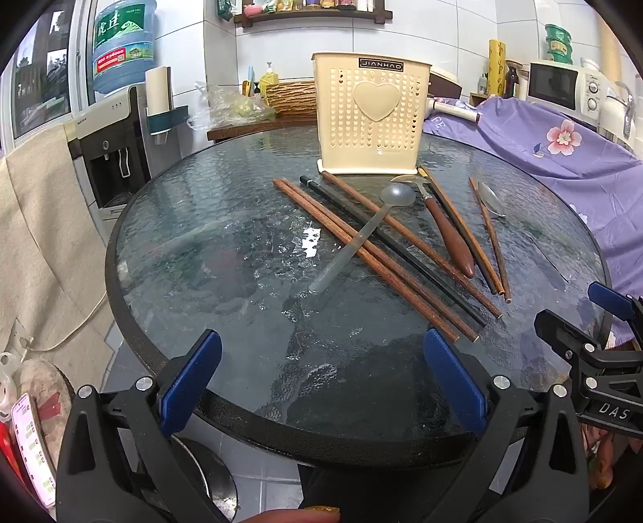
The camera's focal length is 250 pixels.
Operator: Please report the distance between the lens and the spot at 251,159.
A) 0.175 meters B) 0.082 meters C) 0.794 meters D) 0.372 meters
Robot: D
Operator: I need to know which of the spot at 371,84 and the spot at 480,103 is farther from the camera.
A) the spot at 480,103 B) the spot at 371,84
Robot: A
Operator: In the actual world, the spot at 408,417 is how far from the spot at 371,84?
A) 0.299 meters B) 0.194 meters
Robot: A
